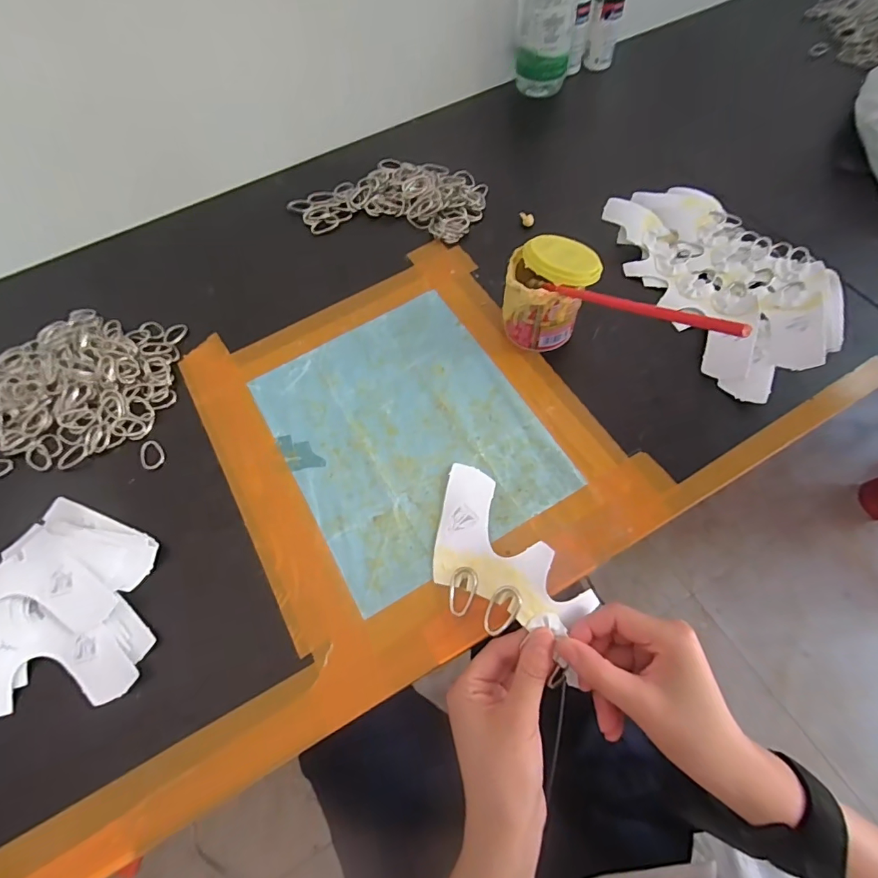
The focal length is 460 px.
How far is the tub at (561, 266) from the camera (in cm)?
41.5
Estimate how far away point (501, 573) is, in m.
0.326
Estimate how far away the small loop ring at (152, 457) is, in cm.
41.4
